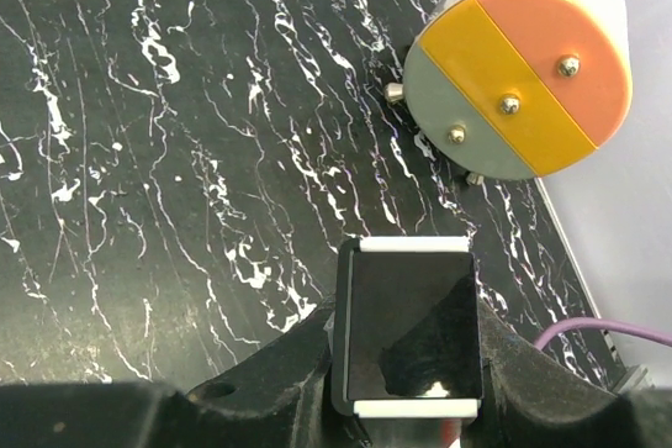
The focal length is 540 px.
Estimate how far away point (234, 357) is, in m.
0.407
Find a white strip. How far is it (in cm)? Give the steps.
Pixel: (384, 247)
Edges: (360, 244), (469, 244)
Span in the image = 469 - 360 = 109 px
Physical span ≈ 1.9 cm
Distance from the camera = focal length * physical span / span in the image = 540 * 1.9 / 109 = 9.4 cm
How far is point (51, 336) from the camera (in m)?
0.330
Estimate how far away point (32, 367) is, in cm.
31.8
